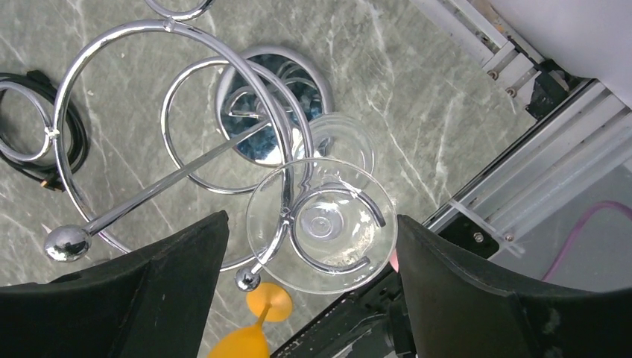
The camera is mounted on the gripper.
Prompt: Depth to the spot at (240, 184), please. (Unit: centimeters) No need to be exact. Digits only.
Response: 45

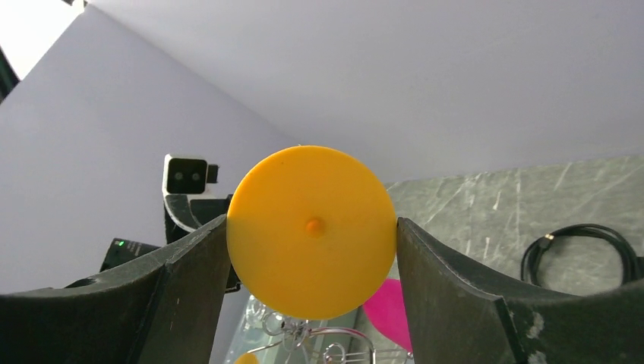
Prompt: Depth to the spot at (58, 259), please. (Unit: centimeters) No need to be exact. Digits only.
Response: 69

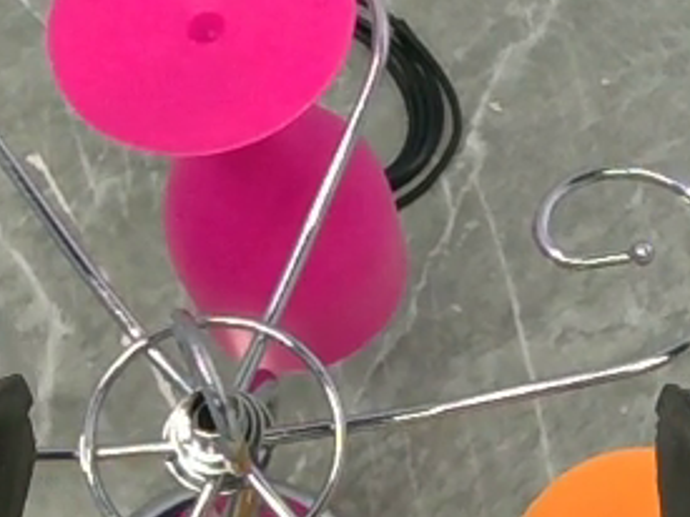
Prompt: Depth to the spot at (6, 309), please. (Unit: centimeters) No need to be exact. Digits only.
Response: 58

